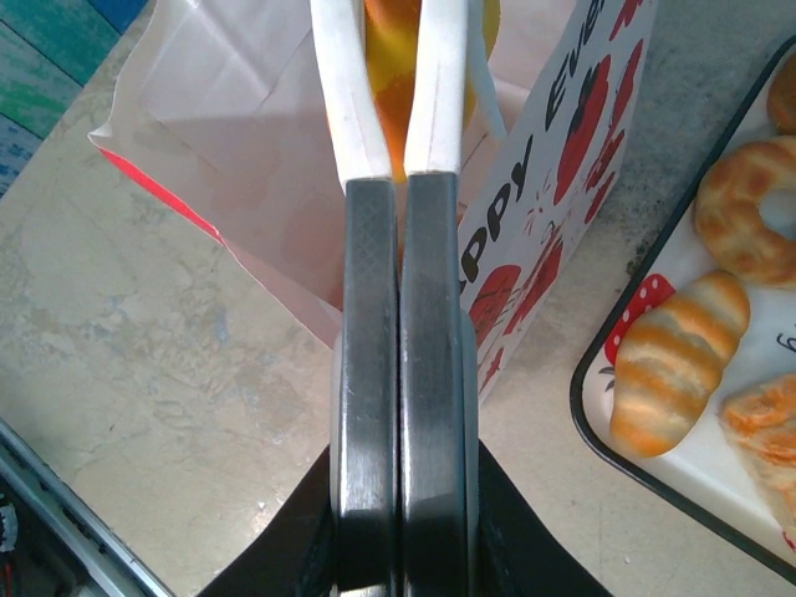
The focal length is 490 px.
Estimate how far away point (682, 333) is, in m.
0.296
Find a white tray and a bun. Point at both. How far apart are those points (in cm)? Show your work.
White tray: pixel (700, 475), depth ≈ 30.1 cm
Bun: pixel (675, 351), depth ≈ 29.2 cm
Gap in the image plane ≈ 8.2 cm
Depth gap = 30.1 − 29.2 = 0.9 cm
Straight-line distance = √(gap in the image plane² + depth gap²) = √(8.2² + 0.9²) = 8.2 cm
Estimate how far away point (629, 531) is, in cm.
30.8
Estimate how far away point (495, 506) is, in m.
0.066
